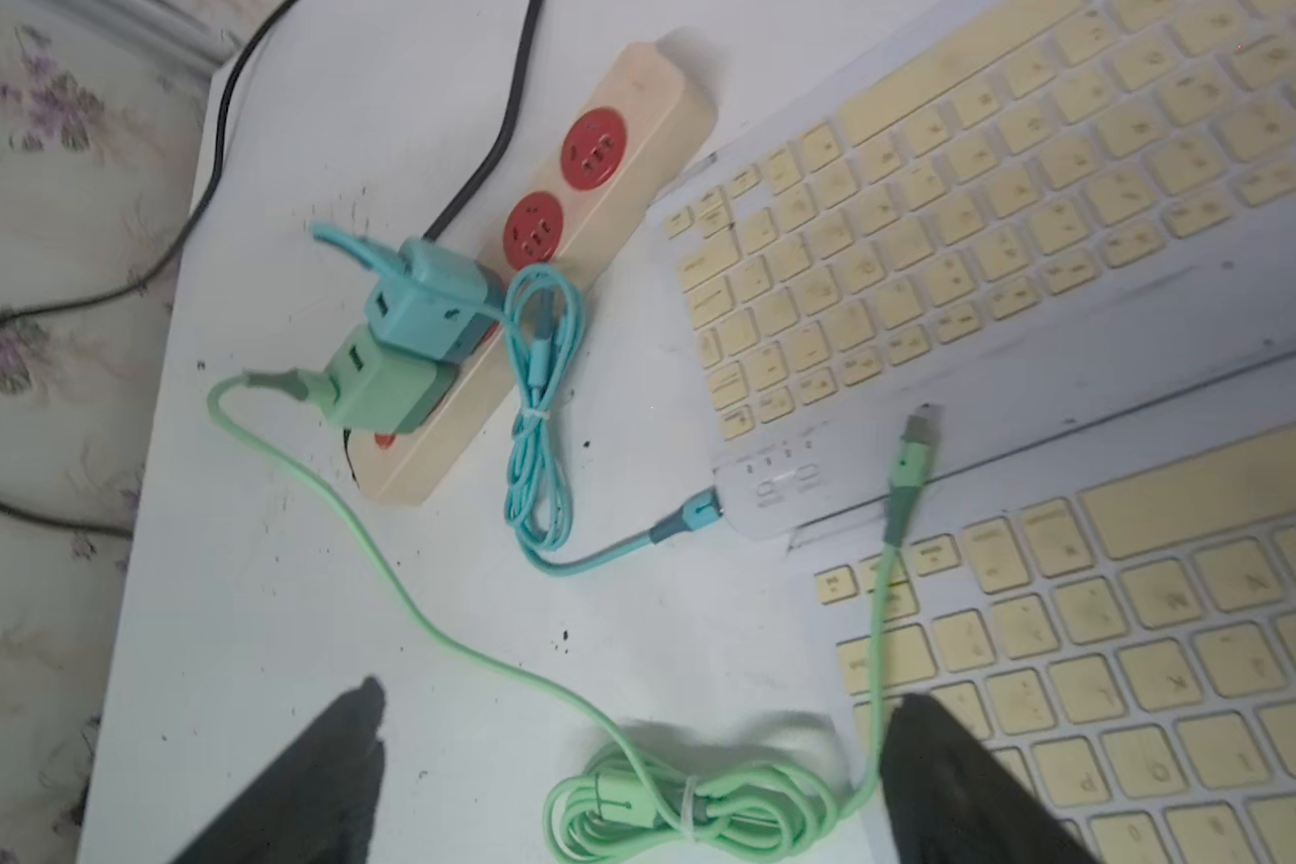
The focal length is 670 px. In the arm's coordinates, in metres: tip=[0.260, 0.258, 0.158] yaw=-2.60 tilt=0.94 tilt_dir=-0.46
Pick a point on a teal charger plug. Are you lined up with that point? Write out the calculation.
Teal charger plug: pixel (438, 328)
Going straight down, the gripper lands at: (903, 636)
Gap right in the image ≈ -0.176 m
Gap up in the image ≈ 0.114 m
Image right, in the arm's axes = (cos(yaw), sin(yaw)) = (cos(-2.60), sin(-2.60)) = (-0.857, -0.516)
Image up, in the arm's axes = (-sin(yaw), cos(yaw)) = (0.516, -0.857)
Move = gap right × image right + gap up × image up = -0.176 × (-0.857, -0.516) + 0.114 × (0.516, -0.857) = (0.210, -0.007) m
New position = tip + move = (0.260, 0.258) + (0.210, -0.007) = (0.470, 0.251) m
Distance to move = √(0.210² + (-0.007)²) = 0.210 m
Lined up (within 0.02 m)? 0.210 ≥ 0.02, so no
